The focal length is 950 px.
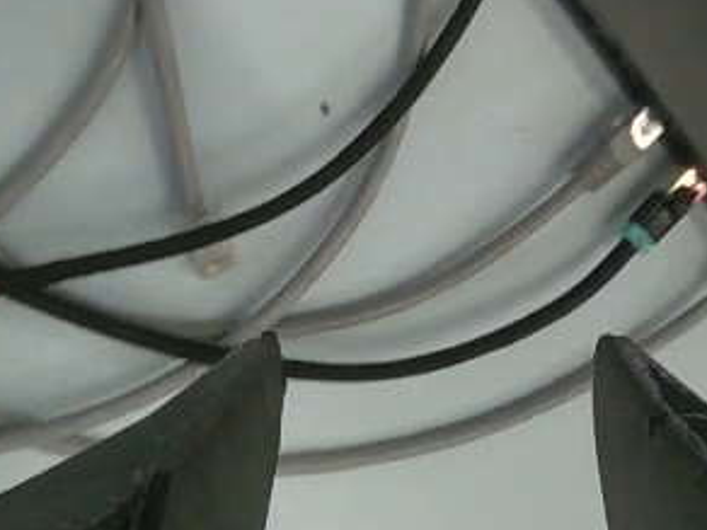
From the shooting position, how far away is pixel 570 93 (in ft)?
1.041

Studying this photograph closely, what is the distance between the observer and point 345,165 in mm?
290

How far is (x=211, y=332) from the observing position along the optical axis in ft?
1.004

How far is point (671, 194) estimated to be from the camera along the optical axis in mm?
318

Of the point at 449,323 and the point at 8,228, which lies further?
the point at 449,323

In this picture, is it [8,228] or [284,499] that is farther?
[284,499]

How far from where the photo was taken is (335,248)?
306mm

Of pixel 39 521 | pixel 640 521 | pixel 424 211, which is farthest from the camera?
pixel 424 211

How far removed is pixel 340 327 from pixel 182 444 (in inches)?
8.21

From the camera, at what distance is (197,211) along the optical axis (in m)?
0.293

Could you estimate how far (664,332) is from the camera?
0.342 m

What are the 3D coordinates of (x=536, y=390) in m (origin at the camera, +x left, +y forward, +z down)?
(-0.067, 0.343, 0.046)

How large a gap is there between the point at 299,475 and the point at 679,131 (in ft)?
0.566

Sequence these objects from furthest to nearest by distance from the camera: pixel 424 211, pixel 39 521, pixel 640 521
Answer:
pixel 424 211 > pixel 640 521 > pixel 39 521

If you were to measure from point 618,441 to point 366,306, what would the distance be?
19.2cm

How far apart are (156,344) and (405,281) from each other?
83 millimetres

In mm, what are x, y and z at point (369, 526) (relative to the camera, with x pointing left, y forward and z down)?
(-6, 339, 93)

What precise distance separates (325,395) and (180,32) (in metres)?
0.126

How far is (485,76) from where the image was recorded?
308 mm

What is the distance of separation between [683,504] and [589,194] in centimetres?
24.7

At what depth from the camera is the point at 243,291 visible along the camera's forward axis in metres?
0.305

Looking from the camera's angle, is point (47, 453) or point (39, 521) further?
point (47, 453)

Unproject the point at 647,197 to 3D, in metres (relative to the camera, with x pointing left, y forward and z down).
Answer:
(-0.103, 0.324, -0.024)
